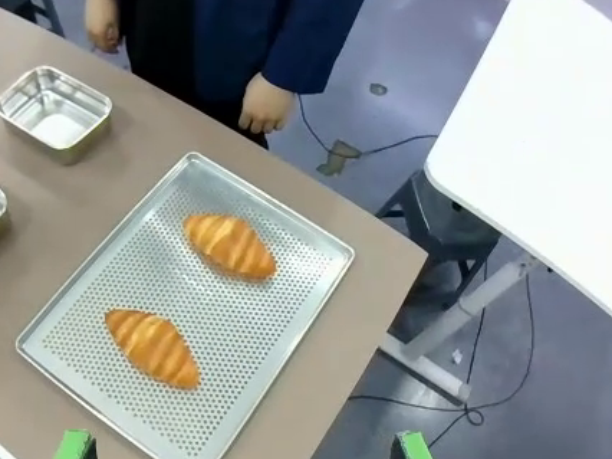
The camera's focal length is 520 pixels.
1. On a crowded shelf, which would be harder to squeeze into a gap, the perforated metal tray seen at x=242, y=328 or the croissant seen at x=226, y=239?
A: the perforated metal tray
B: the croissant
A: the perforated metal tray
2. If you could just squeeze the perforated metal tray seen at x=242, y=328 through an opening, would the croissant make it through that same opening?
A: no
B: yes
B: yes
